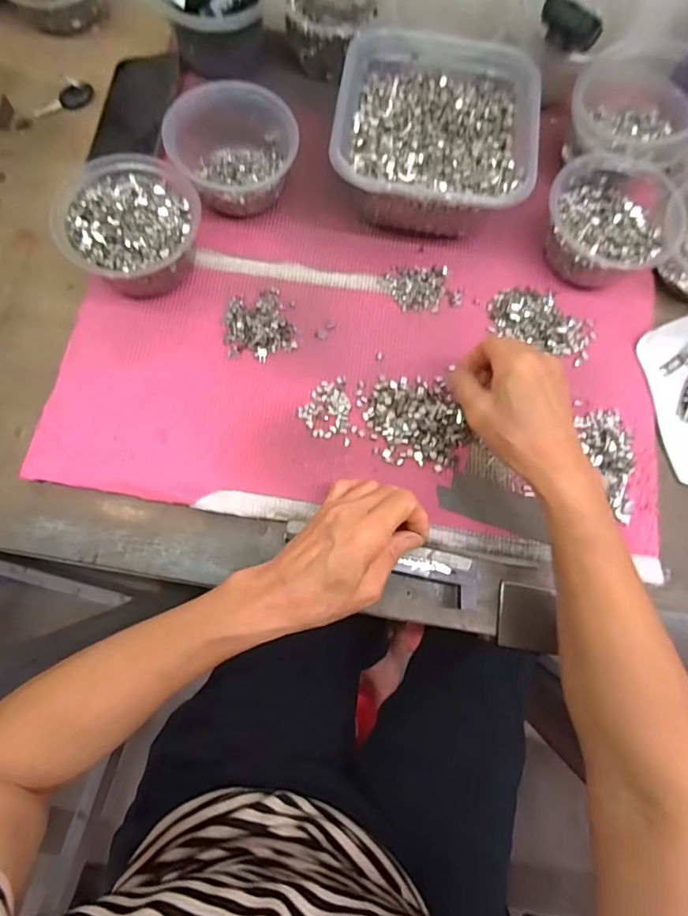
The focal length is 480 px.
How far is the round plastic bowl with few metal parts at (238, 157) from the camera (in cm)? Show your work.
Edges: (161, 141), (299, 141)
Real size ≈ 12.7 cm
Size in the image = 299 - 161 = 138 px
Depth = focal length * real size / size in the image = 480 * 12.7 / 138 = 44.2 cm
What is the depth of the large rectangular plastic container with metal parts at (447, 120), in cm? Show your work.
Edges: (330, 132), (539, 132)
Real size ≈ 19.5 cm
Size in the image = 539 - 330 = 209 px
Depth = focal length * real size / size in the image = 480 * 19.5 / 209 = 44.8 cm
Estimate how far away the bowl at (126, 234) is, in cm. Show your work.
Edges: (50, 225), (199, 225)
Real size ≈ 13.0 cm
Size in the image = 199 - 50 = 149 px
Depth = focal length * real size / size in the image = 480 * 13.0 / 149 = 41.9 cm
